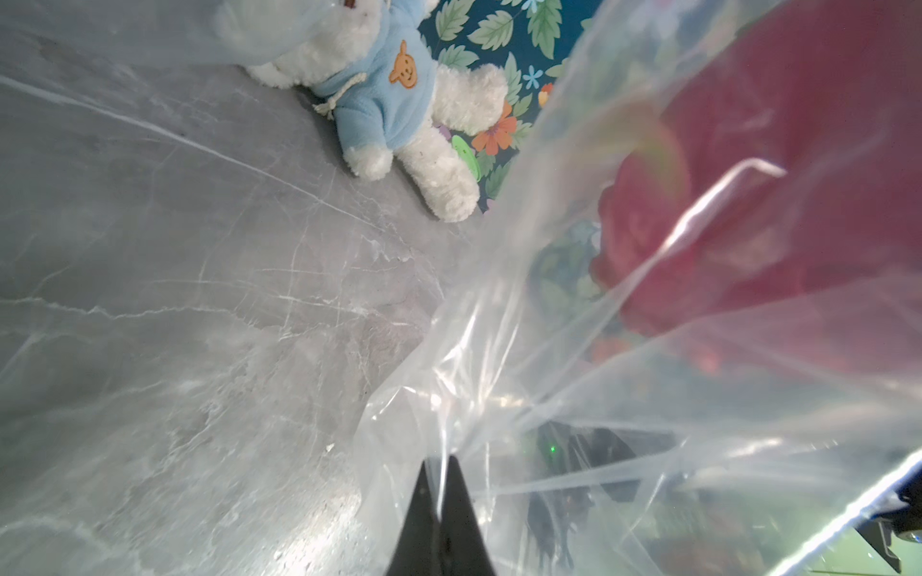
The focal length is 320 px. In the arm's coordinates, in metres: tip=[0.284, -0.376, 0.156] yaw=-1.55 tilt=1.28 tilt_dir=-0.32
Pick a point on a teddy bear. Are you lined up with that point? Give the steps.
Teddy bear: pixel (366, 65)
Where the gripper would land if it went straight down: (241, 509)
Offset right in the image ≈ -0.043 m (measured parallel to the ground, though from here the point appears right of the landing spot)
Offset up in the image ≈ 0.312 m
Image right, in the arm's axes = (cos(yaw), sin(yaw)) = (cos(-1.55), sin(-1.55)) = (0.021, -1.000)
Image up, in the arm's axes = (-sin(yaw), cos(yaw)) = (1.000, 0.021)
Move = offset right × image right + offset up × image up = -0.043 × (0.021, -1.000) + 0.312 × (1.000, 0.021) = (0.311, 0.050) m
New position = tip + move = (0.284, -0.376) + (0.311, 0.050) = (0.595, -0.326) m
Length of the move = √(0.311² + 0.050²) = 0.315 m
Lined up (within 0.02 m)? 0.315 ≥ 0.02, so no
